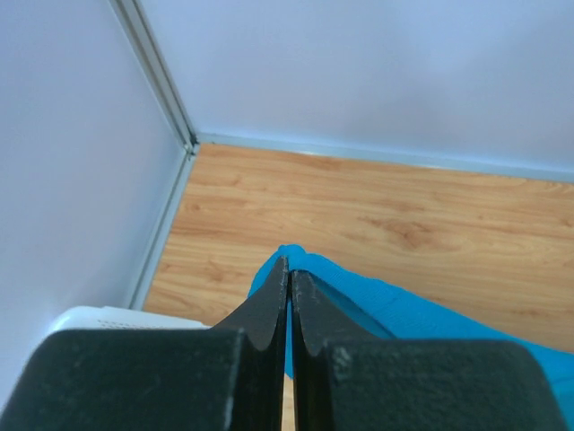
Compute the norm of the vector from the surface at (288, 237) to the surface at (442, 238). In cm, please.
About 27.2 centimetres.
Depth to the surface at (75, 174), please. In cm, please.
About 46.6 centimetres.
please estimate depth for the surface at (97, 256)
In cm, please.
About 53.3 centimetres.
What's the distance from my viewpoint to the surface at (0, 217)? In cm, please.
About 37.1 centimetres.
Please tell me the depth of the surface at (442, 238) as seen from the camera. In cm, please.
About 61.3 centimetres.
